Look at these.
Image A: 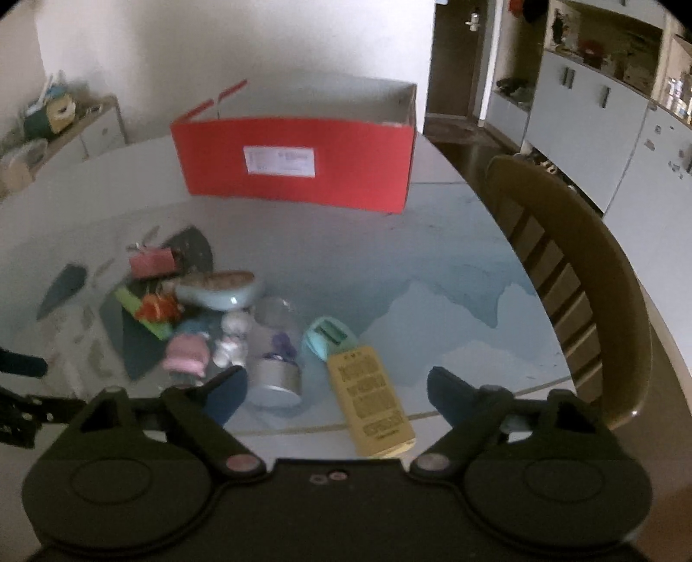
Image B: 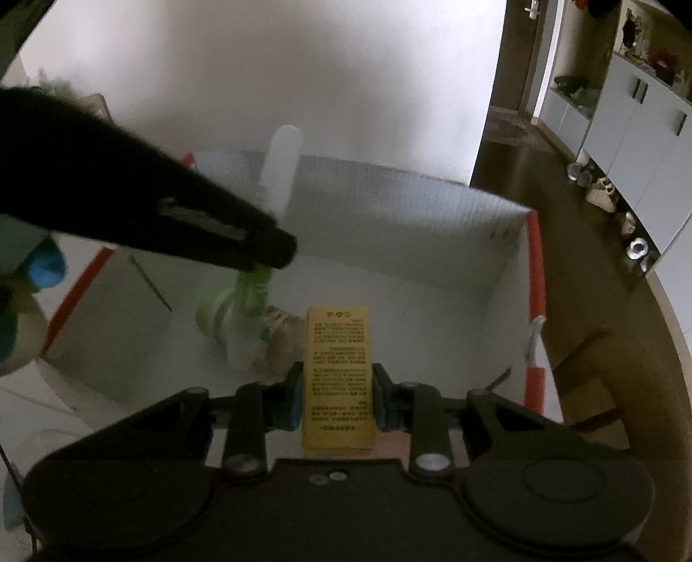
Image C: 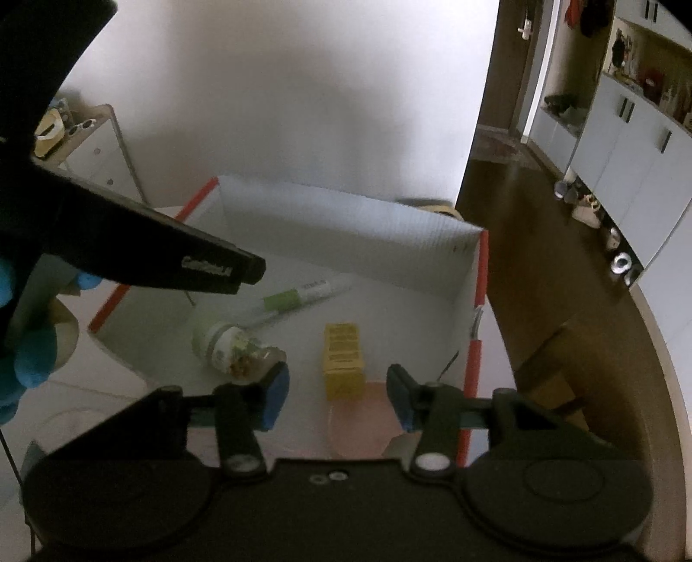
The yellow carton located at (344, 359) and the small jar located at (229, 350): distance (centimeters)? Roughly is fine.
9
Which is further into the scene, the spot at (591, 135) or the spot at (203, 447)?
spot at (591, 135)
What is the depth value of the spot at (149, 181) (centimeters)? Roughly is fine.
104
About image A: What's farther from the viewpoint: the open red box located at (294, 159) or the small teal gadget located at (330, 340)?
open red box
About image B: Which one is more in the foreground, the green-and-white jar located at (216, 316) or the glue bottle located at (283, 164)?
glue bottle
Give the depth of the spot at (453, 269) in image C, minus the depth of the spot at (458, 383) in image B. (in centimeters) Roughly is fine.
7
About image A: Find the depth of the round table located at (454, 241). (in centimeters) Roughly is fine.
31
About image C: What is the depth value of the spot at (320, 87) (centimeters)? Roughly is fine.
82
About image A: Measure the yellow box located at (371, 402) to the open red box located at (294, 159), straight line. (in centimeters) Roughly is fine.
25
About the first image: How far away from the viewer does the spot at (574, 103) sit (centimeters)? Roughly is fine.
133
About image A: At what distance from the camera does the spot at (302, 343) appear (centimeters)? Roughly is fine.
23
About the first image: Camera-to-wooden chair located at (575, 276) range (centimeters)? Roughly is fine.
34
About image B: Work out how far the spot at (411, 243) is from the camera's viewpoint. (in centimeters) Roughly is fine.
25
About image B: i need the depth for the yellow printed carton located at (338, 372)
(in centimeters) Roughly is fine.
13
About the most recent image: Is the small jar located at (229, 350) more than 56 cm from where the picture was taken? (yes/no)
no
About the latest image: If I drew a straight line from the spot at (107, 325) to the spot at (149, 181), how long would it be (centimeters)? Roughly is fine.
111
